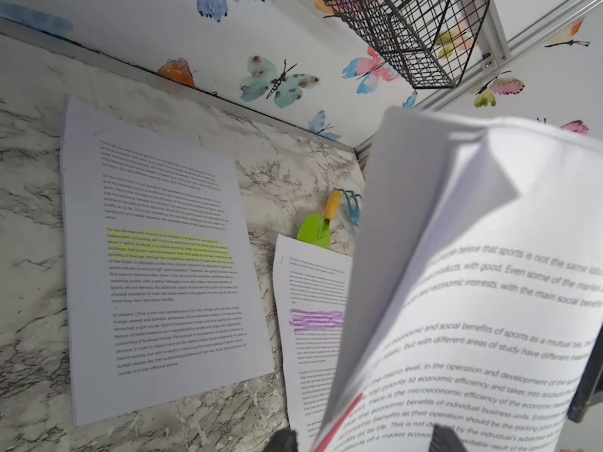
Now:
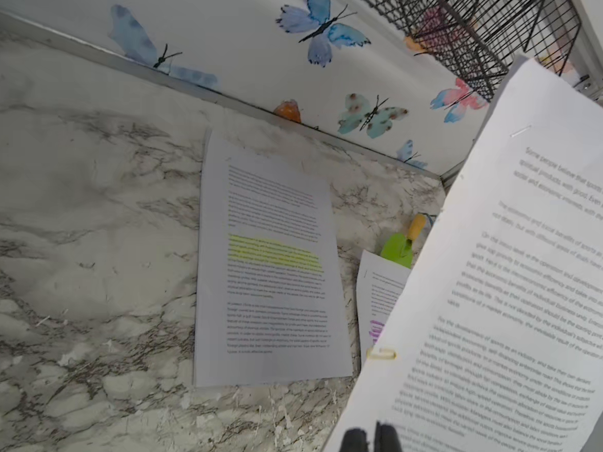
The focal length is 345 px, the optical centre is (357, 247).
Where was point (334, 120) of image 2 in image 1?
[235, 85]
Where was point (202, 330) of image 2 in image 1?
[79, 354]
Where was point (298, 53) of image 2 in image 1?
[183, 1]
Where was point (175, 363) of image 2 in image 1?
[43, 402]
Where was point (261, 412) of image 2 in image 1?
[169, 436]
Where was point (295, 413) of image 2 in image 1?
[211, 427]
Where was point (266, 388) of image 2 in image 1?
[174, 407]
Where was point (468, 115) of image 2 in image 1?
[381, 87]
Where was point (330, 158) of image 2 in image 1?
[234, 131]
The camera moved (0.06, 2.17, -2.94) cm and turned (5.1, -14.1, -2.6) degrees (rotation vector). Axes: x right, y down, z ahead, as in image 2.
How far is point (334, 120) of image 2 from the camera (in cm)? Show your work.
Same point in image 1: (235, 85)
Lens distortion: small, but non-square pixels can throw off triangulation
Depth ~ 64.8 cm
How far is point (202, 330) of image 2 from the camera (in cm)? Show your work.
Same point in image 1: (79, 354)
Lens distortion: small, but non-square pixels can throw off triangulation
Depth ~ 36.2 cm
